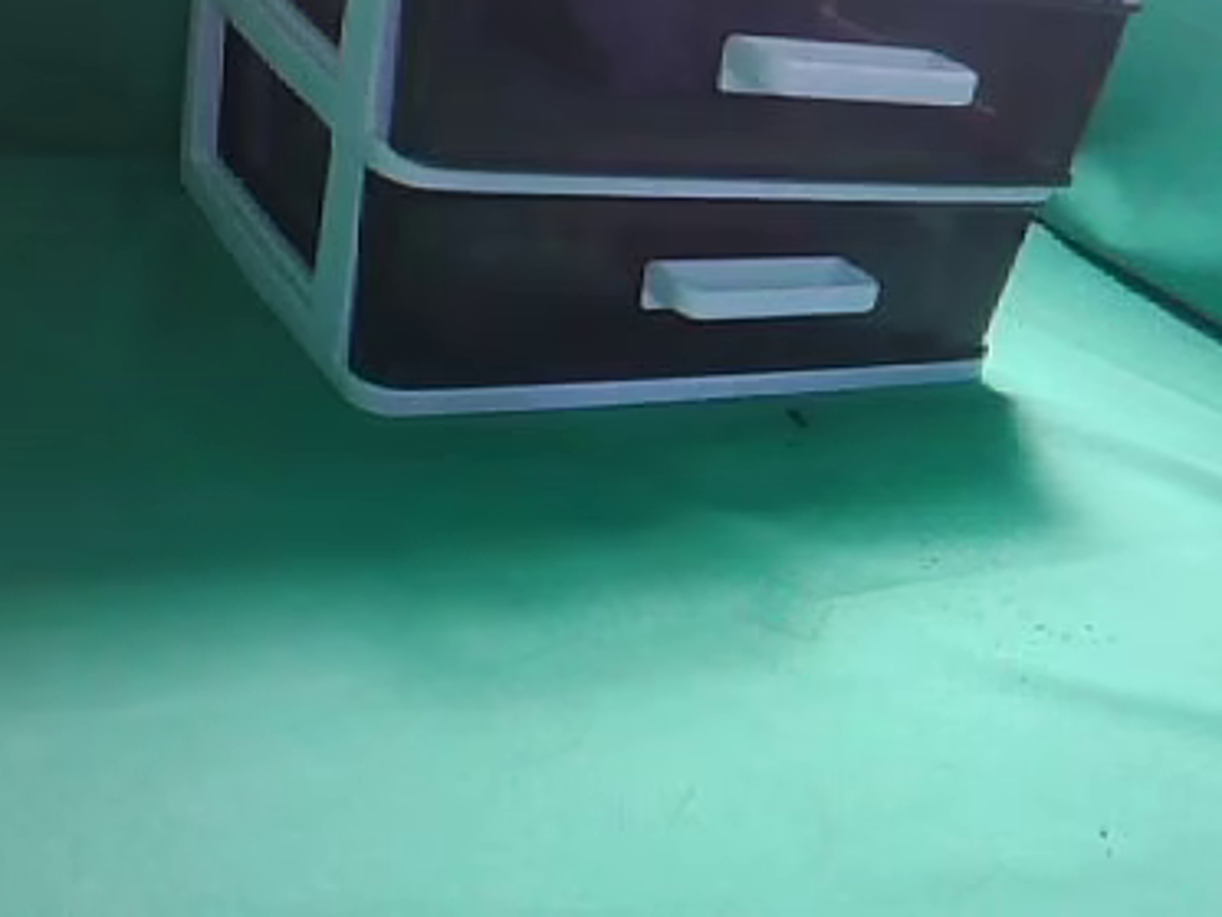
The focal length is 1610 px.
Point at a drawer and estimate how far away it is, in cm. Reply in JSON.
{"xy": [484, 290], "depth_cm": 62.5}
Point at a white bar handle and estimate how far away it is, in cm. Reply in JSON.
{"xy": [760, 67], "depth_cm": 59.9}
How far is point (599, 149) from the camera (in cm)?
60.6
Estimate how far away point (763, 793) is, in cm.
50.3
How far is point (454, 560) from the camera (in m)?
0.57
